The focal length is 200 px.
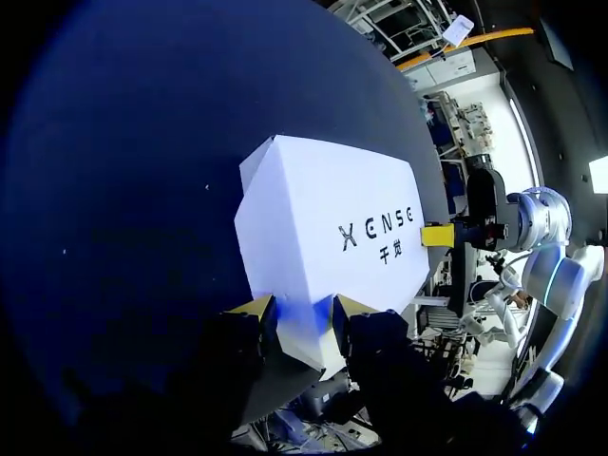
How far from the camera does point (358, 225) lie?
0.122 meters

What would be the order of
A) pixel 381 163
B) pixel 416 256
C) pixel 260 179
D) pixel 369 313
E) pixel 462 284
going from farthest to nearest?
1. pixel 462 284
2. pixel 416 256
3. pixel 381 163
4. pixel 260 179
5. pixel 369 313

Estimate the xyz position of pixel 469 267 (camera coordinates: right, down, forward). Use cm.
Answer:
(125.7, 34.0, 113.1)

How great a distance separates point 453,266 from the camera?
1.023m

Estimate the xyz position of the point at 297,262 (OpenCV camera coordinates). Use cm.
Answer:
(-0.4, 1.9, 9.4)

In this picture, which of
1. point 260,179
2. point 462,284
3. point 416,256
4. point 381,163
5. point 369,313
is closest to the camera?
point 369,313

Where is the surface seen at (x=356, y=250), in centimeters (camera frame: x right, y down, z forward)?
(3.1, 1.7, 11.9)

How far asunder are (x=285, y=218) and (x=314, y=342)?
6.9 cm

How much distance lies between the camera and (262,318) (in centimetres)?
8.1

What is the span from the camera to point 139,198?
82mm

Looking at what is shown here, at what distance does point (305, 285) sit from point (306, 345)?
40mm

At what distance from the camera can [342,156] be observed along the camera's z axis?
0.400 ft

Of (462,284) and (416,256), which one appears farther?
(462,284)

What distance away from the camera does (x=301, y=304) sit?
0.317ft

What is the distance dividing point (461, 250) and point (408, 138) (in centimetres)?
103.7

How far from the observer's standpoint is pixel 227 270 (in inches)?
4.42

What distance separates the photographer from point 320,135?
0.592 ft

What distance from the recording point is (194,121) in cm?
10.5

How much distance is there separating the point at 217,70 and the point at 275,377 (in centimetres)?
24.7

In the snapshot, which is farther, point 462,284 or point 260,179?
point 462,284

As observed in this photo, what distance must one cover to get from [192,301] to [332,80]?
0.277 metres

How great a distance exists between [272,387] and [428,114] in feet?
13.699

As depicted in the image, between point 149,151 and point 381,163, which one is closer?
point 149,151
